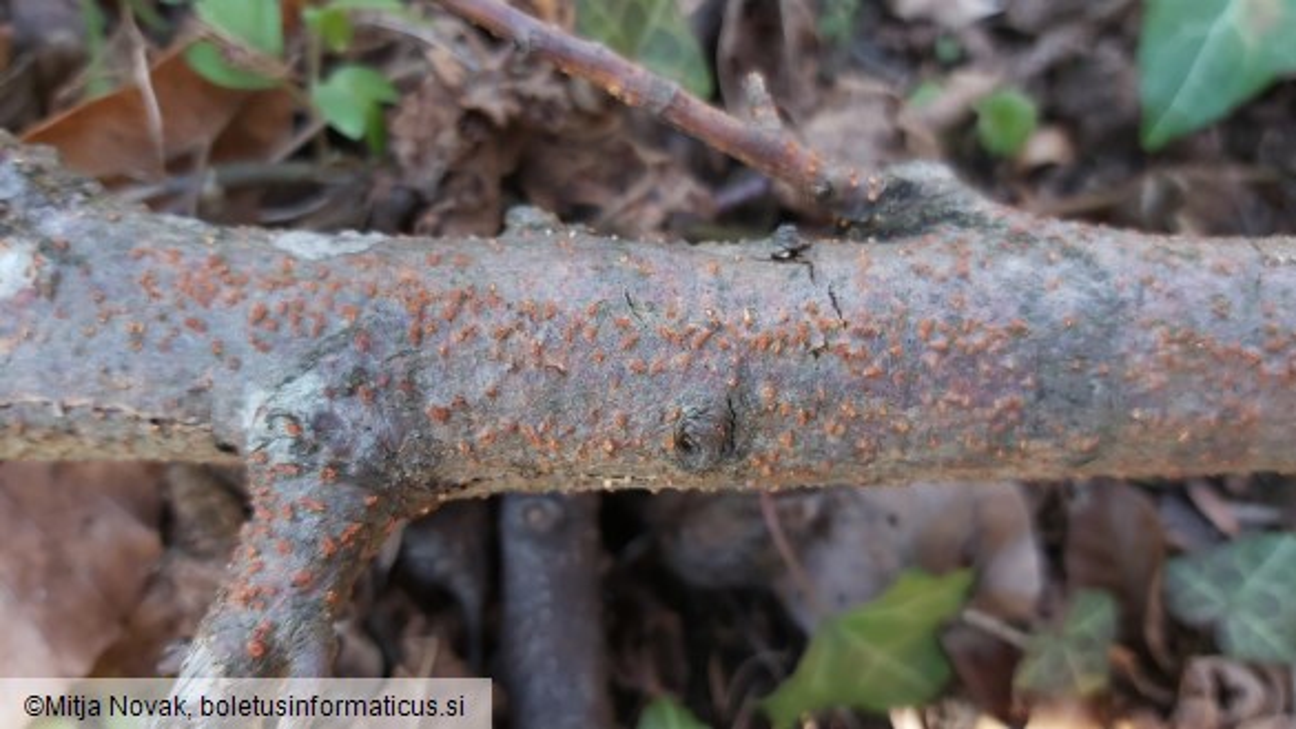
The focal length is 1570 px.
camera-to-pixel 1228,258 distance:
20 cm.
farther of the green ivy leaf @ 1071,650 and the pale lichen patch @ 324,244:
The green ivy leaf.
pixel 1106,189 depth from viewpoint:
27 cm.
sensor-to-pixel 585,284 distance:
19 cm.
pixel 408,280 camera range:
19 cm.
